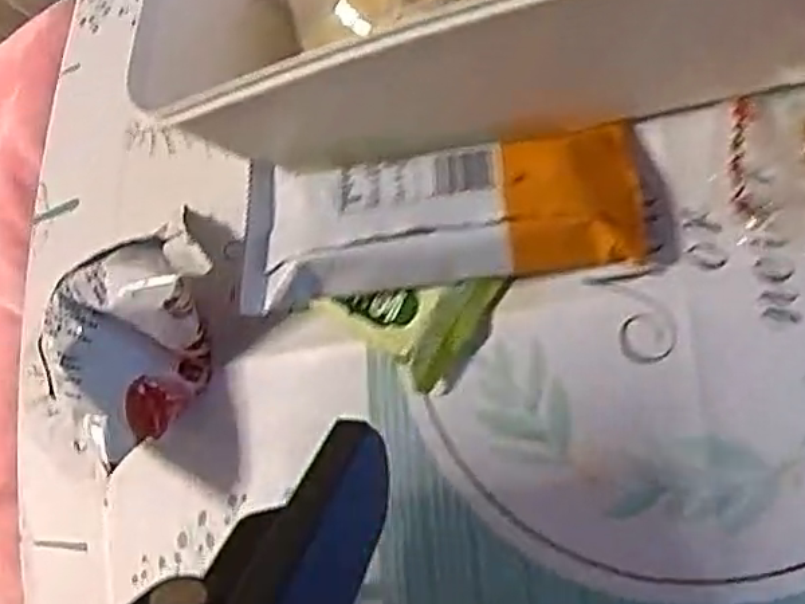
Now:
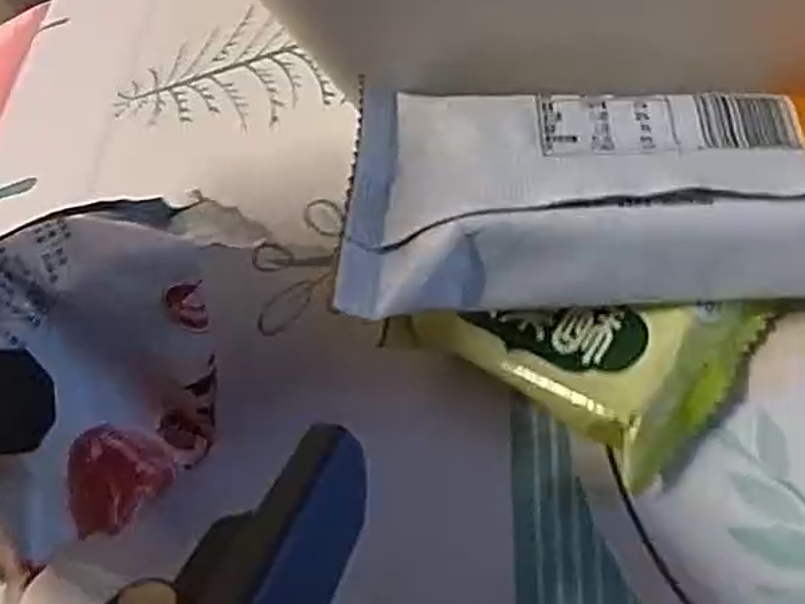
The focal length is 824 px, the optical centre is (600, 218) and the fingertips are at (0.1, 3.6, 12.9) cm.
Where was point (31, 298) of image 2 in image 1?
[90, 313]
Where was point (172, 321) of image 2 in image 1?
[171, 315]
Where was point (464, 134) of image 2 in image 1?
[300, 204]
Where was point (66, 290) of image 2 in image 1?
[110, 308]
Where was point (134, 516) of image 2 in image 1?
[169, 426]
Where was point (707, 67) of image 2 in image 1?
[448, 133]
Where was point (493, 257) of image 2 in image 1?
[321, 273]
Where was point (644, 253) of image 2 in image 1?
[402, 262]
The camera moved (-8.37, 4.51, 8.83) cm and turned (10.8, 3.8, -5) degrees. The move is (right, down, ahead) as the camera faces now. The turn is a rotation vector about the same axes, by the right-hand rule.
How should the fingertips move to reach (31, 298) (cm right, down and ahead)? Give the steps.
Match in image 1: (90, 313)
Lens distortion: large, but it mostly cancels out here
Corrected for the turn = (90, 313) rotated by (-10.8, -3.8, 5) degrees = (-24, 432)
Shift in y = 432 − 298 = 134 px
Pixels from centre = 432 − 218 = 214 px
Depth = (focal length × move down − pixels from centre × move ahead) ÷ shift = (824 × 4.51 − 214 × 8.83) ÷ 134 = (3716.24 − 1889.62) ÷ 134 = 1826.62 ÷ 134 = 13.6 cm
Right of the camera ≈ -11.4 cm
Down from the camera ≈ 1.6 cm
Offset = (right, down, depth) − fingertips = (-11.4, 1.6, 13.6) − (0.1, 3.6, 12.9) = (-11.5, -2.0, 0.7) cm
Between the fingers? no
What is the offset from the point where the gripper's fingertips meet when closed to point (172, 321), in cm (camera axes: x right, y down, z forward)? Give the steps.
Match in image 1: (171, 315)
Lens distortion: large, but it mostly cancels out here
Corrected for the turn = (171, 315) rotated by (-10.8, -3.8, 5) degrees = (66, 441)
Shift in y = 441 − 321 = 120 px
Pixels from centre = 441 − 218 = 223 px
Depth = (focal length × move down − pixels from centre × move ahead) ÷ shift = (824 × 4.51 − 223 × 8.83) ÷ 120 = (3716.24 − 1969.09) ÷ 120 = 1747.15 ÷ 120 = 14.6 cm
Right of the camera ≈ -8.5 cm
Down from the camera ≈ 2.0 cm
Offset = (right, down, depth) − fingertips = (-8.5, 2.0, 14.6) − (0.1, 3.6, 12.9) = (-8.6, -1.6, 1.7) cm
Between the fingers? no
